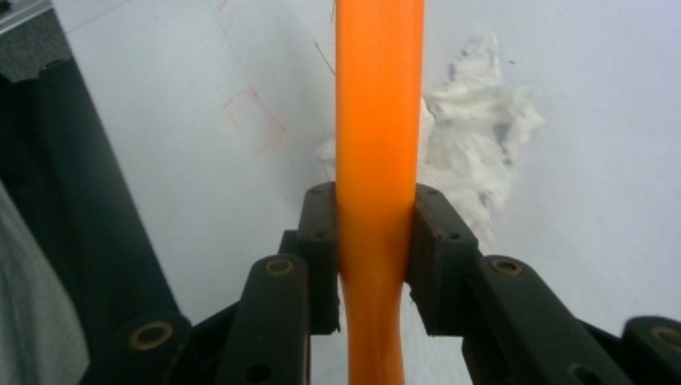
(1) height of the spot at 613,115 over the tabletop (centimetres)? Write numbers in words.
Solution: Zero centimetres.
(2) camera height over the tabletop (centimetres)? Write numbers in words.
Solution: Twenty-two centimetres.
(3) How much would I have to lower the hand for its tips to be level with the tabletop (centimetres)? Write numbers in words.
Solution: Eleven centimetres.
